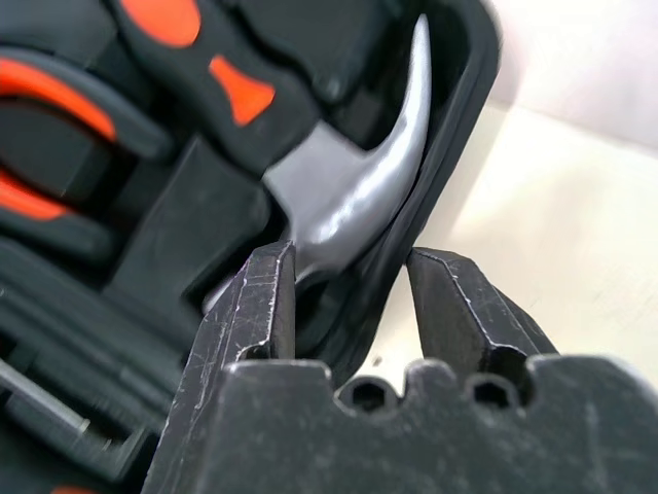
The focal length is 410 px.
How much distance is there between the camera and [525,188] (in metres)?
0.136

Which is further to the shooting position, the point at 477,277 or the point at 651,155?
the point at 651,155

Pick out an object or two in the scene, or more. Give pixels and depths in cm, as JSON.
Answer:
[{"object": "hammer", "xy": [350, 206], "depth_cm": 10.4}]

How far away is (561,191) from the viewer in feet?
0.442

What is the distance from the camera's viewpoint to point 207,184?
122 millimetres

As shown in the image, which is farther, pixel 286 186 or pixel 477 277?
pixel 286 186

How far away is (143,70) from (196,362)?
0.344 feet

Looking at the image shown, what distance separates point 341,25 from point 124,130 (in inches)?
2.83

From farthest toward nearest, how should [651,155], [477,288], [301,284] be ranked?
[651,155], [301,284], [477,288]

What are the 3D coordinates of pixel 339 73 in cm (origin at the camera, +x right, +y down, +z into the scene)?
(0.5, -5.1, 11.9)

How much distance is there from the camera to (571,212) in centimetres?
13.4

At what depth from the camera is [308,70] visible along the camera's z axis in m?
0.120

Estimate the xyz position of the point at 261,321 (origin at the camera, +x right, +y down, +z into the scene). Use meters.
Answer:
(-0.010, 0.012, 0.063)

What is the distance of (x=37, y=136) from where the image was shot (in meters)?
0.122

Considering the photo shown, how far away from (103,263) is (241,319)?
0.078 meters

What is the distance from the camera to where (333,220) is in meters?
0.106

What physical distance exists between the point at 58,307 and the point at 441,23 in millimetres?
140

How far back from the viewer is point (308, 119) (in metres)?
0.119
